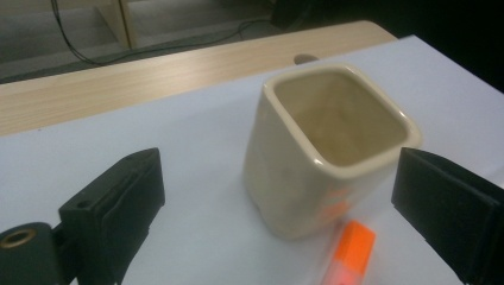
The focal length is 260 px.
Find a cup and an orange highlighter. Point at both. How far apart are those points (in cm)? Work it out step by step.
Cup: at (333, 130), depth ≈ 21.3 cm
Orange highlighter: at (345, 273), depth ≈ 18.4 cm
Difference in the image plane ≈ 10.5 cm
Depth difference = 21.3 − 18.4 = 2.9 cm
Distance = √(difference in the image plane² + depth difference²) = √(10.5² + 2.9²) = 10.9 cm
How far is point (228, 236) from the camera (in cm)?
20.0
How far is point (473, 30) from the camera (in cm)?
63.8
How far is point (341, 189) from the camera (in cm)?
13.2
